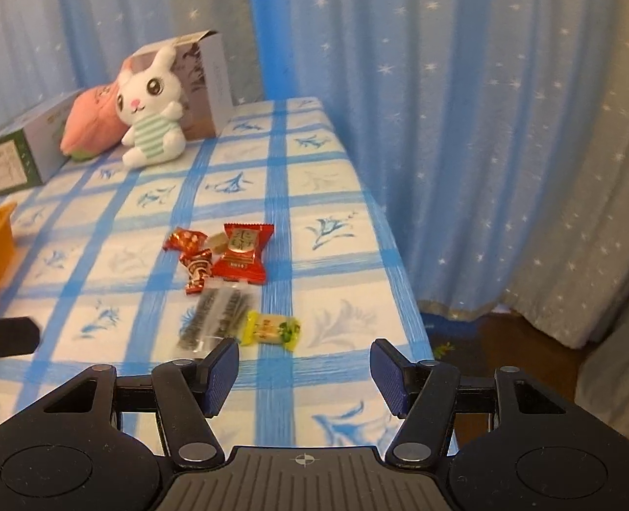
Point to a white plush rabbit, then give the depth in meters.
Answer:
(154, 115), 0.505 meters

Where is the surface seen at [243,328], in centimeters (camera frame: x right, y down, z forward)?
(-5.8, 5.9, 29.3)

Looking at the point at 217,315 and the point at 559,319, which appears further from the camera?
the point at 559,319

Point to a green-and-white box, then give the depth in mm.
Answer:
[18,149], 508 mm

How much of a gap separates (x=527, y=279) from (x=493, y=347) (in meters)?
0.257

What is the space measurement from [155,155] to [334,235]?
1.111ft

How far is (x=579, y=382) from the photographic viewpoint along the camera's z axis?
0.939 m

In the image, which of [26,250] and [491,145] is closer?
[26,250]

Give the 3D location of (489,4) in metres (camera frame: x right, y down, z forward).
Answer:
(0.358, -0.508, 0.553)

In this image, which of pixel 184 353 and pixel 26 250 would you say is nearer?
pixel 184 353

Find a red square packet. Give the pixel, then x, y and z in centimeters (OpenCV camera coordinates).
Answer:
[241,254], at (-6.8, -0.1, 33.8)

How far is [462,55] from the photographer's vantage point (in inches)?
24.23

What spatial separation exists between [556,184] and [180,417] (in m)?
1.019

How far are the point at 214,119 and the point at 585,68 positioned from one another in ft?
2.676

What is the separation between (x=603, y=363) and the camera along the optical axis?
2.753 feet

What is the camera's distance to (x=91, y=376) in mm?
77

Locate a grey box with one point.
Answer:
(206, 85)

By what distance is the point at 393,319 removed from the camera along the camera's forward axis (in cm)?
29.8

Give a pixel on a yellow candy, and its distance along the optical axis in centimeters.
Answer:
(270, 330), 28.5 centimeters

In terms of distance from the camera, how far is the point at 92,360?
0.280 m

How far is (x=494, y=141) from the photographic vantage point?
30.12 inches

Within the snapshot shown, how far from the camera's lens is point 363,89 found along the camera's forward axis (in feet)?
2.374
